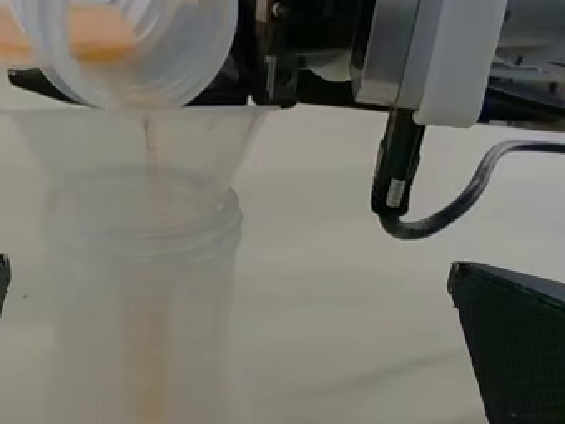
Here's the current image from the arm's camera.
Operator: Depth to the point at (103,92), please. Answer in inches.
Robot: I'd estimate 7.0in.
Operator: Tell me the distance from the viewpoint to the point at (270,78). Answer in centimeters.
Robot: Around 19.2cm.
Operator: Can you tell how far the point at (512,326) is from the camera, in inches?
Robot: Close to 3.5in.
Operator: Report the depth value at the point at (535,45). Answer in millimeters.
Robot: Approximately 243mm.
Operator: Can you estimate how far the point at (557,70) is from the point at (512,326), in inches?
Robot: Best guess: 7.7in.
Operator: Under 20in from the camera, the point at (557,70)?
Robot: yes
